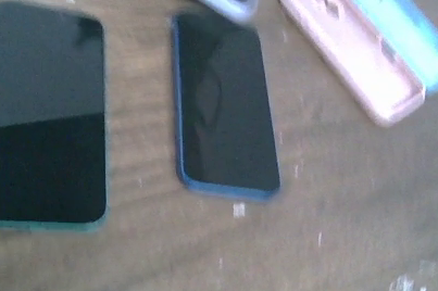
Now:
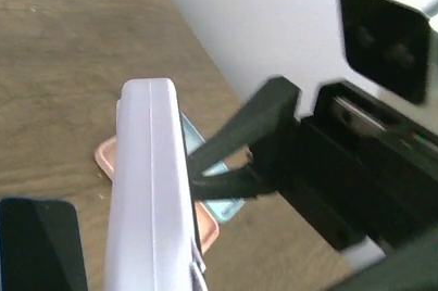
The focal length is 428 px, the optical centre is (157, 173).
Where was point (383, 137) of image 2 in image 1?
out of view
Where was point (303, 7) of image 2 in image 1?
out of view
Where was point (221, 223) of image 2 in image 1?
[428, 93]
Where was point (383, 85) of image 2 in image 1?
moved
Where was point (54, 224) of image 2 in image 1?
[235, 43]
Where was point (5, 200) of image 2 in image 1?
[186, 15]
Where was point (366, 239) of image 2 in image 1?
out of view
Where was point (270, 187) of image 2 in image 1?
moved
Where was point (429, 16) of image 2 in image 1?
out of view
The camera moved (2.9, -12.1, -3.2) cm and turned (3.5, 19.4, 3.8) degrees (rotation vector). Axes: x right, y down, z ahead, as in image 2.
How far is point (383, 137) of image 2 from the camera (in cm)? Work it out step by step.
Match in image 1: out of view, so can't triangulate
Depth by eye ≈ 17.5 cm
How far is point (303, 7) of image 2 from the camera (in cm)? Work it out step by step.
Match in image 1: out of view, so can't triangulate
Depth by eye ≈ 65.5 cm
